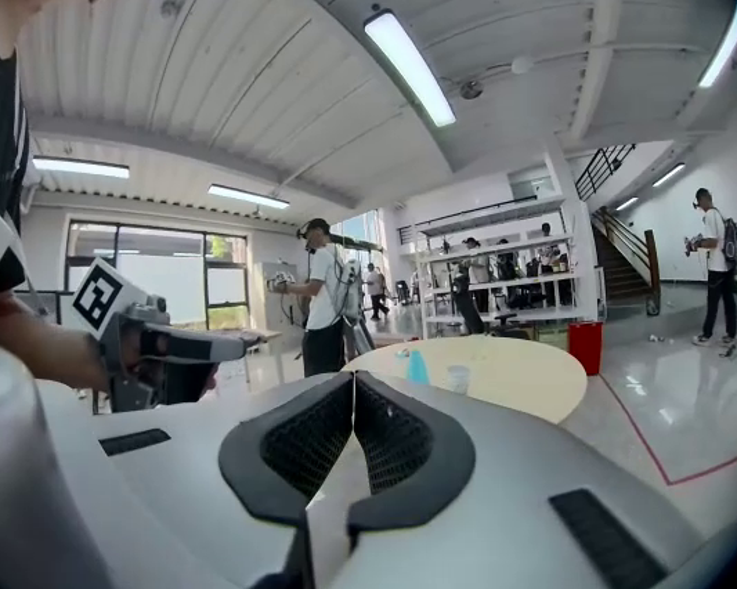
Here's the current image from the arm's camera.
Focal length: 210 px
Kindly provide the distance between the cup at (456, 378) and the vessel at (415, 367). (Unit: centimeters) A rough figure will do. Reply in plain English. Around 14cm.
Quick check: how far is point (328, 86) from point (242, 324) in centimeters? A rough figure will do. Reply in plain English. Somewhere around 450cm.
Can you tell how far the vessel at (415, 367) is from the camera in centimeters? A rough figure will do. Reply in plain English. Around 67cm.
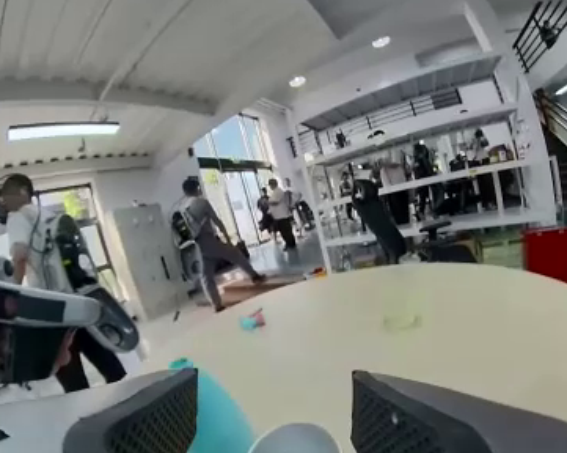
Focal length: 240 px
Kindly provide the distance between point (264, 69) and the teal vessel at (212, 427). (Unit: centimeters) A rough figure will do. Reply in plain English. Around 329cm.
Quick check: how far is point (129, 154) from point (139, 307) in centimeters? A rough figure will do. Reply in plain English. Somewhere around 276cm.
Can you tell how far the teal vessel at (212, 427) is from the camera in centimeters? A rough figure will do. Reply in plain English. Around 18cm.
